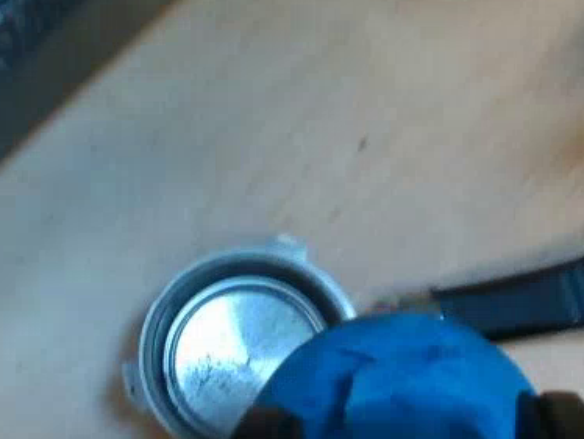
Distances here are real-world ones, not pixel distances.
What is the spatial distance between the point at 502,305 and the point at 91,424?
5.02 inches

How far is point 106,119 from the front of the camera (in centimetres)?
31.4

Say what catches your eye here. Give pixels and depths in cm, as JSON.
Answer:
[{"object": "handle", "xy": [553, 292], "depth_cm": 29.0}, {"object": "tabletop", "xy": [491, 58], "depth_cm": 34.8}]

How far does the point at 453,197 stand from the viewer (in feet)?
1.068

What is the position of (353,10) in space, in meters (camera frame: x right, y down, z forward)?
(0.022, -0.075, 0.344)

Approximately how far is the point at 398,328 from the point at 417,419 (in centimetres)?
1.8

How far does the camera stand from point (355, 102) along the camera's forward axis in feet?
1.089

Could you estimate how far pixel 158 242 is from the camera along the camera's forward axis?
302mm

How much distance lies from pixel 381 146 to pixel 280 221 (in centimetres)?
4.6

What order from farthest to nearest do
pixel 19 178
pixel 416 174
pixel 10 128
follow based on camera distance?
1. pixel 416 174
2. pixel 19 178
3. pixel 10 128

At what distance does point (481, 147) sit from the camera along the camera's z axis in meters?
0.334

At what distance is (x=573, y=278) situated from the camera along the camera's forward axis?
29.1cm

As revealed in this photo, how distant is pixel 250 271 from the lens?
0.890 feet

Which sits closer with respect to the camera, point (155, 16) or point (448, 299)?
point (448, 299)

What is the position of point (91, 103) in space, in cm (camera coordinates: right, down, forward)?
(-6.4, -3.7, 31.5)

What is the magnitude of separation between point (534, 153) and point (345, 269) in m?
0.085

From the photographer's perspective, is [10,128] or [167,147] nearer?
[10,128]

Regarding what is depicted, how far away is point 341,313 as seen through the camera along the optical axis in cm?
26.9
